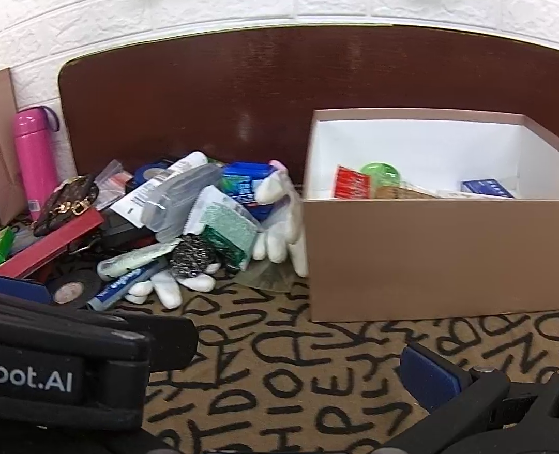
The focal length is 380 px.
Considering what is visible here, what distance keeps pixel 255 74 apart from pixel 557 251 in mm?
410

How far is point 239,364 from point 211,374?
0.076 feet

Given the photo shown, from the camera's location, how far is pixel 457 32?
1.387 ft

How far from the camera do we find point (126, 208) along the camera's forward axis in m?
0.395

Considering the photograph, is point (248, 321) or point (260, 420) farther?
point (248, 321)

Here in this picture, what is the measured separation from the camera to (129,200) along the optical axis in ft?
1.319

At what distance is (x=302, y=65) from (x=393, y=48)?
122mm

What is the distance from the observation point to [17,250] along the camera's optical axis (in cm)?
44.6

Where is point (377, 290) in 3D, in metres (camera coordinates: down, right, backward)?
(0.050, 0.079, -0.300)

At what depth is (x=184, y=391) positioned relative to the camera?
260mm

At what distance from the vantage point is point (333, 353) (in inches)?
11.38

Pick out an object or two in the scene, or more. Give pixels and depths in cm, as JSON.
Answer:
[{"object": "pink flask", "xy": [34, 162], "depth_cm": 53.1}, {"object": "brown cardboard box", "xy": [463, 255], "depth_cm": 27.2}]

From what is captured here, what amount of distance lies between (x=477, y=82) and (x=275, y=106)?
27.9cm

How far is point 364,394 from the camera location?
249mm

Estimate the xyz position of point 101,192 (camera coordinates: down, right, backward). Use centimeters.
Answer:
(-5.3, -25.2, -50.8)

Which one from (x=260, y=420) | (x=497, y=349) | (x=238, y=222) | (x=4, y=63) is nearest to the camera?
(x=260, y=420)

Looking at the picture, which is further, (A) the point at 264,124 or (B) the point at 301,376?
(A) the point at 264,124

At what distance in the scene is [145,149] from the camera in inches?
21.77
